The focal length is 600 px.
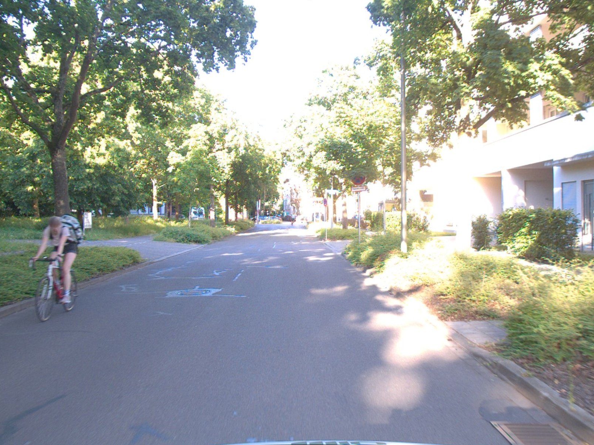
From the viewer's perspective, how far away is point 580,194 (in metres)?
23.5

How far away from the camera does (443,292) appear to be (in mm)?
10473

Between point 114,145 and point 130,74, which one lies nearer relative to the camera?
point 130,74

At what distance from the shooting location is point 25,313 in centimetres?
1048

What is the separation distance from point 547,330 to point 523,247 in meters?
14.6

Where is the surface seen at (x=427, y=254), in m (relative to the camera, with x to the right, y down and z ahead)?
(3.01, 0.71, 13.82)

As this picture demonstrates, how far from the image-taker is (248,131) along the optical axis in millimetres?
51656

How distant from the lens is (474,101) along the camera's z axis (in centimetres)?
1394

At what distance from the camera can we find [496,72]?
11231mm

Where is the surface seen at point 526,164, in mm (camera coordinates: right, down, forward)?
(11386, -2742, 29512)

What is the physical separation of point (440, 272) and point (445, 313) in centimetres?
212

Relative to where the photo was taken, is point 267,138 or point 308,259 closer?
point 308,259

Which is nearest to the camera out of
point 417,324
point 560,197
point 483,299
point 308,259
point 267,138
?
point 417,324

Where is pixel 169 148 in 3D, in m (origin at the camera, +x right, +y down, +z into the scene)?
(-9.33, -5.18, 44.10)

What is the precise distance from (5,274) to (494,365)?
30.6 ft

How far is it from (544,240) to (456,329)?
1122 centimetres

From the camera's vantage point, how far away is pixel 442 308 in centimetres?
957

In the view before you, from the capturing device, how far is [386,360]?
664cm

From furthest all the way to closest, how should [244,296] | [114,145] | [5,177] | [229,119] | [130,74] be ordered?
1. [229,119]
2. [5,177]
3. [114,145]
4. [130,74]
5. [244,296]

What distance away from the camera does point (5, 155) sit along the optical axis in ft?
136

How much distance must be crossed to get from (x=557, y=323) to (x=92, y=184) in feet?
103

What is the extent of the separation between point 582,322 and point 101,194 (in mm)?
32642

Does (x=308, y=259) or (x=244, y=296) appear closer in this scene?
(x=244, y=296)
